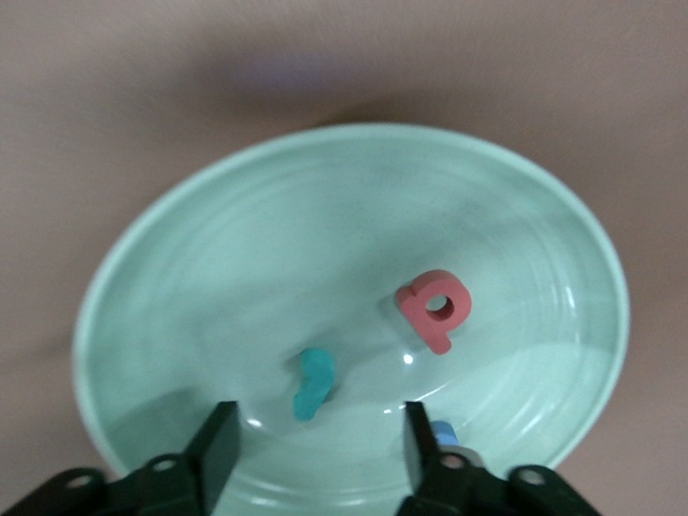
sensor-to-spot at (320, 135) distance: 0.109 metres
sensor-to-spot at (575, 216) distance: 0.129 metres
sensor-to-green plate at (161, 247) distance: 0.127 metres
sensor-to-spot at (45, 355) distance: 0.158 metres
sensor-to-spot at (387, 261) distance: 0.153 metres
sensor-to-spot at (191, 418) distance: 0.169 metres
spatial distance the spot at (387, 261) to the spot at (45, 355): 0.135 metres
